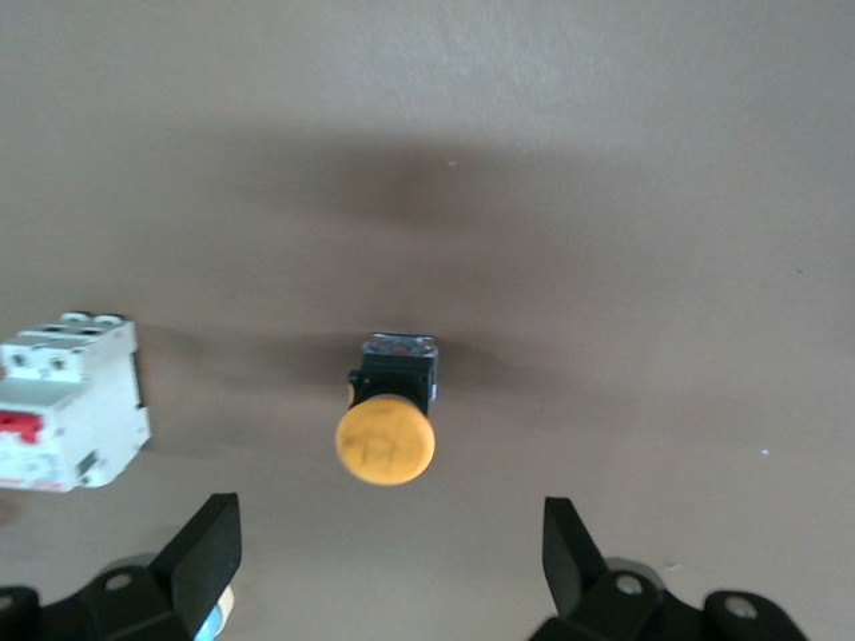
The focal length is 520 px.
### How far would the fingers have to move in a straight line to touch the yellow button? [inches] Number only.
1.4

